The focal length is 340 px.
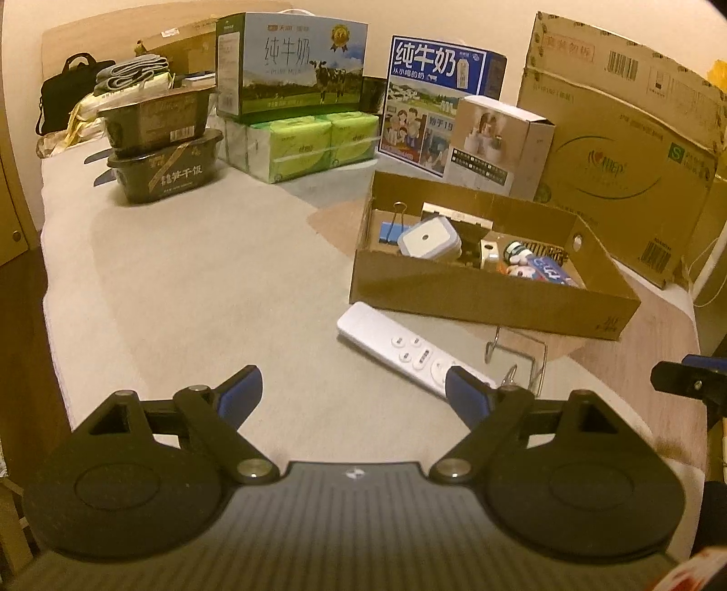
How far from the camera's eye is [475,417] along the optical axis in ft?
0.348

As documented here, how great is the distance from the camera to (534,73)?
0.456m

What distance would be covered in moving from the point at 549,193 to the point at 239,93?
57.7 centimetres

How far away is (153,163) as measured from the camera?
428 millimetres

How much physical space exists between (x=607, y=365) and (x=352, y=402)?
289 mm

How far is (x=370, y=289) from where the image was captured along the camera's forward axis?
317 millimetres

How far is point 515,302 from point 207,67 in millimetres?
1326

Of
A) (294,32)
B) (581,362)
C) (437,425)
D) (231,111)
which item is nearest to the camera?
(437,425)

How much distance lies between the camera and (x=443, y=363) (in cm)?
27.1

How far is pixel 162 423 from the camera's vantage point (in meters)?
0.081

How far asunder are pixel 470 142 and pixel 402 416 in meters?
0.443

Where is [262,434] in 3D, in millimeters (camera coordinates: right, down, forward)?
(-65, 104, 219)

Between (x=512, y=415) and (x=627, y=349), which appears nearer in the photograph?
(x=512, y=415)

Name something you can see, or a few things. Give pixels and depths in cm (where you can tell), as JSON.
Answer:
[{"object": "white remote control", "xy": [404, 348], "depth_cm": 27.7}, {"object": "blue tube", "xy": [550, 268], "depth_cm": 36.8}, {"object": "shallow cardboard box", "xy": [477, 296], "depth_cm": 30.5}, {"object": "bent wire rack", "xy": [518, 363]}, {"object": "large cardboard carton", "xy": [626, 150], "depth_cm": 39.5}, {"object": "white product box", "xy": [500, 145], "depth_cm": 45.3}]

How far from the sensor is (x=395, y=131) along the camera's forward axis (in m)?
0.675

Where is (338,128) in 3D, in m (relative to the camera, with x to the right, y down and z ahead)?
(-0.030, -0.290, 0.568)

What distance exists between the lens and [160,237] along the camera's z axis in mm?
392

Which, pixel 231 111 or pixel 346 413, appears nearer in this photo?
pixel 346 413
